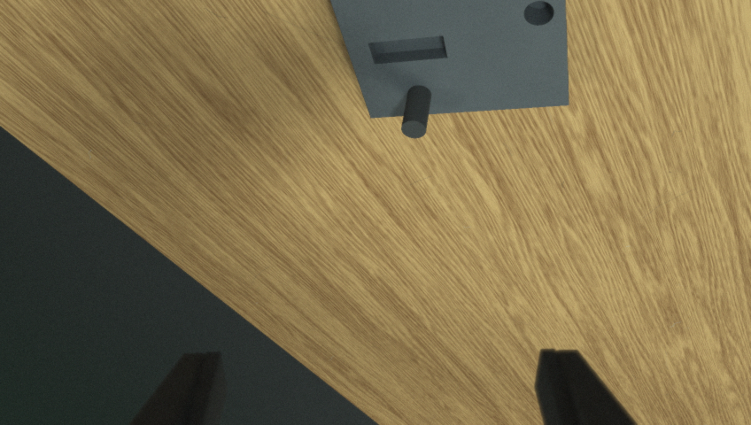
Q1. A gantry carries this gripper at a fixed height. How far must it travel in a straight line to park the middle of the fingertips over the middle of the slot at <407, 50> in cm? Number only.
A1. 14.4

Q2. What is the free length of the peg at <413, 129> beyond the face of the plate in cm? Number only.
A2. 2.8

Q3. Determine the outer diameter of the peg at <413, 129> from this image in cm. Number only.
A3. 1.4

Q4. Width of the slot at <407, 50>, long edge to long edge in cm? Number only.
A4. 1.5

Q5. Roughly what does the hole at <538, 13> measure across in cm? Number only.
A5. 1.4

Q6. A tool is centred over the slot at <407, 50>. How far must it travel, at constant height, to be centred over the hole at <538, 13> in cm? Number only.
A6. 7.0

